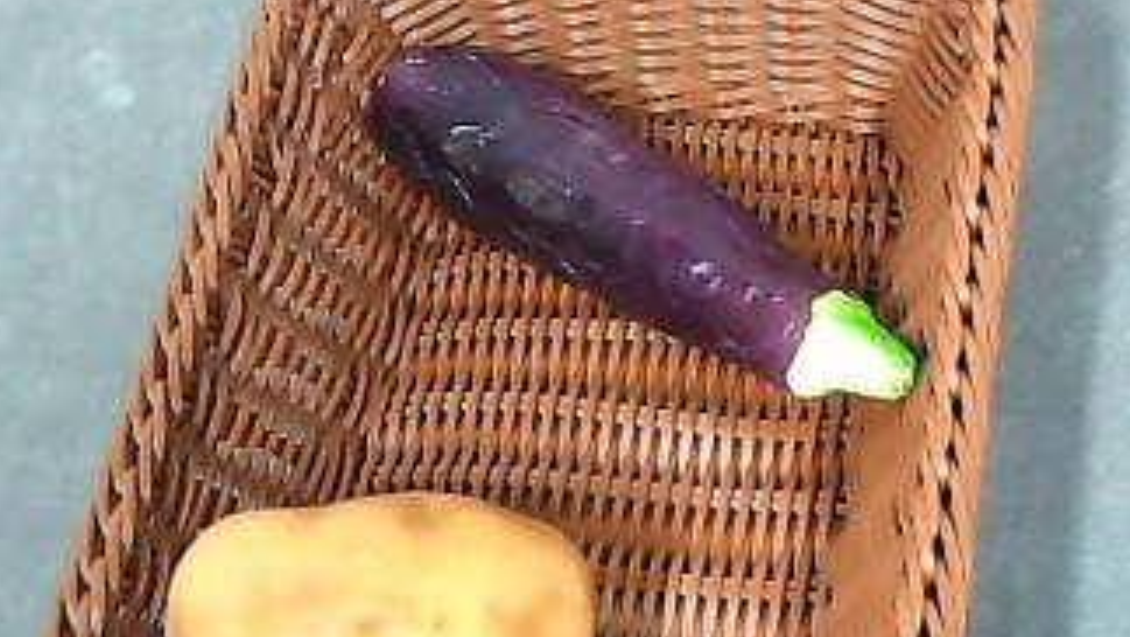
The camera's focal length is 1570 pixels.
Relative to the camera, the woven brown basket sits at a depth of 38.0 cm.
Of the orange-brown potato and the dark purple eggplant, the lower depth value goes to the orange-brown potato.
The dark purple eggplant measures 3.7 cm across.
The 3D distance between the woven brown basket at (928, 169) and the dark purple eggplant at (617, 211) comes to 7.6 cm.
